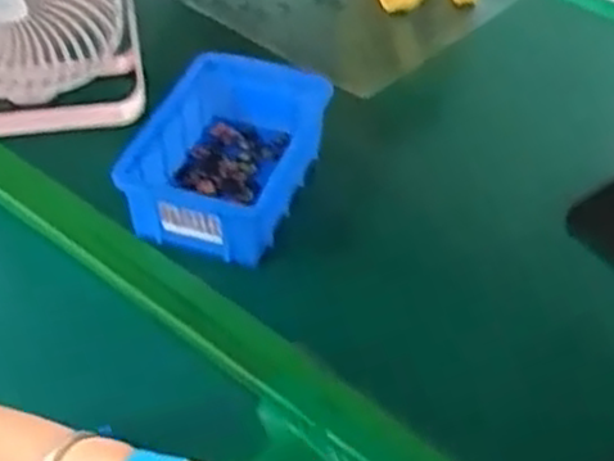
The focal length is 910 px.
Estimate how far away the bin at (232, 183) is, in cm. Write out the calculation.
Endpoints: (270, 61), (171, 247)
Physical size ≈ 13.9 cm
Size in the image = √((270 − 171)² + (247 − 61)²) = 211 px
Depth = focal length × physical size ÷ size in the image = 910 × 13.9 ÷ 211 = 59.9 cm
